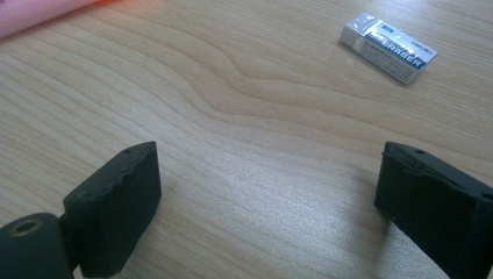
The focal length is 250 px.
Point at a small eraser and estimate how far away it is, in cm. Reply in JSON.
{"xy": [392, 49], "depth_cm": 12.2}
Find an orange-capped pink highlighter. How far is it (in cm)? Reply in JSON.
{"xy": [22, 13], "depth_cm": 13.7}
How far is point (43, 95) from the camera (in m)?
0.124
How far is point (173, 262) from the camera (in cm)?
8.9
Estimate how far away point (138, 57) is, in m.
0.135
